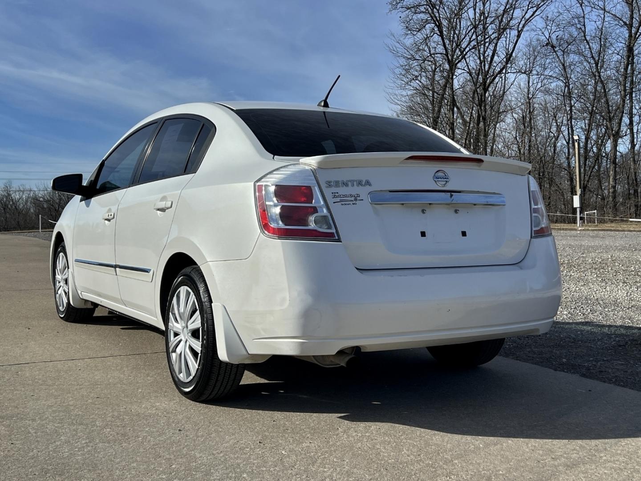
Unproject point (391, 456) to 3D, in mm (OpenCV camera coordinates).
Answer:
(307, 933, 2863)

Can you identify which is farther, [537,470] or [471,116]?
[471,116]

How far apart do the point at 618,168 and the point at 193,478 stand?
45.3 m

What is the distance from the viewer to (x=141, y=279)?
4.25 meters

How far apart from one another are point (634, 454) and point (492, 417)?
0.72 m

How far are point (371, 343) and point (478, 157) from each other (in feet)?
3.78

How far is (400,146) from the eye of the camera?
3.87 meters

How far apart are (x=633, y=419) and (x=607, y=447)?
1.61ft

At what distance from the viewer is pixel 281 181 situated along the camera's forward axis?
10.3 feet

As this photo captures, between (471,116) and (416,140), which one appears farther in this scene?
(471,116)

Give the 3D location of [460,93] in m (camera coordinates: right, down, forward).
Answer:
(7.17, -7.53, 34.00)

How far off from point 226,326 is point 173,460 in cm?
70

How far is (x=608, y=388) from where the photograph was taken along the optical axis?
3955 mm

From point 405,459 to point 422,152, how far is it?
5.27ft

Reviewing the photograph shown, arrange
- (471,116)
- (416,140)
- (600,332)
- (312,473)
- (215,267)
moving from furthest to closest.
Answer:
(471,116) → (600,332) → (416,140) → (215,267) → (312,473)

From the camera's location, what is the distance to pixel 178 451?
9.51 ft

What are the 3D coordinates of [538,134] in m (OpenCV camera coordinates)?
(15.74, -7.67, 47.81)

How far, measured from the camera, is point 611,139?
4209cm

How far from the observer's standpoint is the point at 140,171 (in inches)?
182

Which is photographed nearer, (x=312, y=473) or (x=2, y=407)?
(x=312, y=473)

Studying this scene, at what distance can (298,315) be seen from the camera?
9.76 feet

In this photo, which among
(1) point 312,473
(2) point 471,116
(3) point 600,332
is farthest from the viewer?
(2) point 471,116

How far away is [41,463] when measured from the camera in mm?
2756
